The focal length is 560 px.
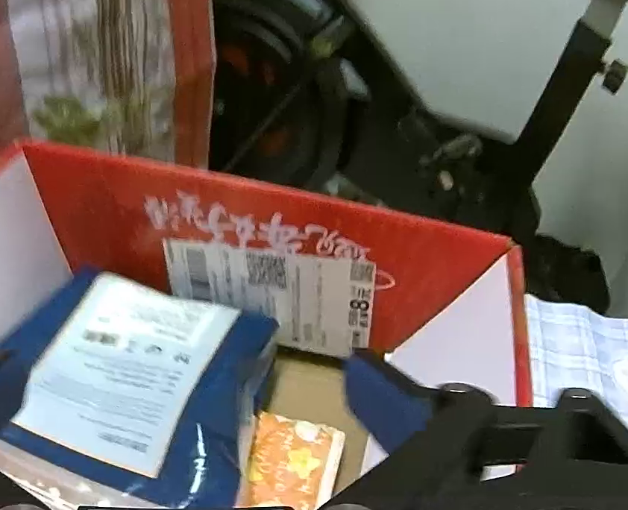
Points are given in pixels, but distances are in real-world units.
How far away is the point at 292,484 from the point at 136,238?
0.581 feet

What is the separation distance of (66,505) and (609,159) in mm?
1170

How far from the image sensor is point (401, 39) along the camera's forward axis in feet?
3.735

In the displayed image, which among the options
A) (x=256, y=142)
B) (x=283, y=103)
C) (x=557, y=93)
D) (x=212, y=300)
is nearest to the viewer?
(x=212, y=300)

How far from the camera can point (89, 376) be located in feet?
0.904

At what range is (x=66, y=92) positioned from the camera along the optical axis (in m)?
0.716

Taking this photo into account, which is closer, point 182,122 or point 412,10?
point 182,122

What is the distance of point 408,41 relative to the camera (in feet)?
3.710

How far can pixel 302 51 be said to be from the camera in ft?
3.117

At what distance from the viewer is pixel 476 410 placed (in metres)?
0.084

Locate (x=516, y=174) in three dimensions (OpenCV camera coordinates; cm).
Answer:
(34.9, -12.9, 89.6)

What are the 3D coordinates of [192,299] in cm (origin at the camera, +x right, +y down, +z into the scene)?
(-7.8, 2.9, 35.6)

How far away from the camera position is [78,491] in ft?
0.733

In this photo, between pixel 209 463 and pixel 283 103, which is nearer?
pixel 209 463

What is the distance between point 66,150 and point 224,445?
0.197 metres

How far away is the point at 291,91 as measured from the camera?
3.295ft

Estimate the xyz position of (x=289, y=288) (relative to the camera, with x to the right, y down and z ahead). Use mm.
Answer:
(-14, 20, 333)

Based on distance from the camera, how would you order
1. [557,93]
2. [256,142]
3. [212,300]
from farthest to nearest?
[256,142] > [557,93] > [212,300]

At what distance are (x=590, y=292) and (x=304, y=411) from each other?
976 millimetres

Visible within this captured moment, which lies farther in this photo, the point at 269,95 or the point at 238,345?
the point at 269,95

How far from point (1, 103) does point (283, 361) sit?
53.9 cm

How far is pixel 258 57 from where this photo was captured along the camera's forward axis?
1009mm

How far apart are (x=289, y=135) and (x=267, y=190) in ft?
2.658
